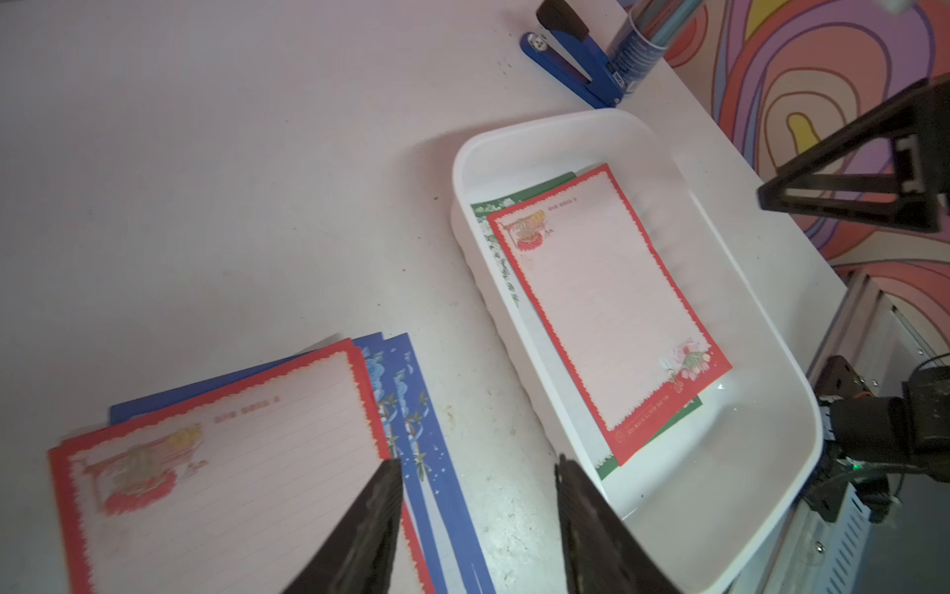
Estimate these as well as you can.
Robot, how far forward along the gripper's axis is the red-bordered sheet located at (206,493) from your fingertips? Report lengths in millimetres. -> 68 mm
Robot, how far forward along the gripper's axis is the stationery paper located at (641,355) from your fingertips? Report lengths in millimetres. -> 212 mm
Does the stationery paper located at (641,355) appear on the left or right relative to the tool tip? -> right
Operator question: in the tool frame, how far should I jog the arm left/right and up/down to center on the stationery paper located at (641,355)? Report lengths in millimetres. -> right: 168 mm, down: 118 mm
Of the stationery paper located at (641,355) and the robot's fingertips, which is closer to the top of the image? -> the stationery paper located at (641,355)
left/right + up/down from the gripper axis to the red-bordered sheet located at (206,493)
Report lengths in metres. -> left: 0.168 m, down: 0.109 m
